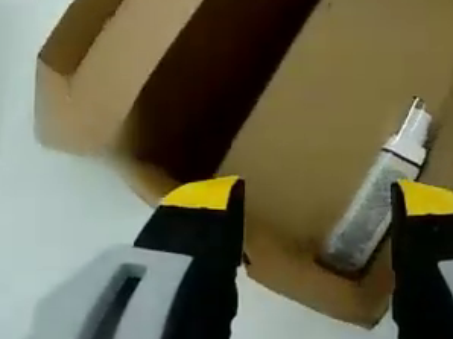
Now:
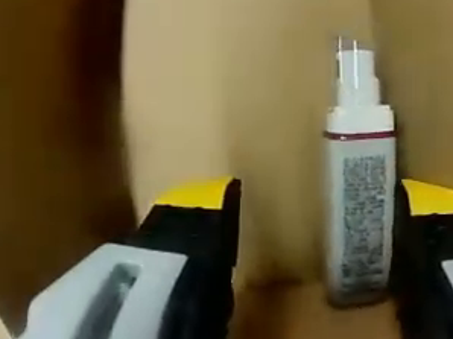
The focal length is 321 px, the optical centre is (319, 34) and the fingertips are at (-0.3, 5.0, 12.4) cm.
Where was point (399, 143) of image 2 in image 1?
[420, 174]
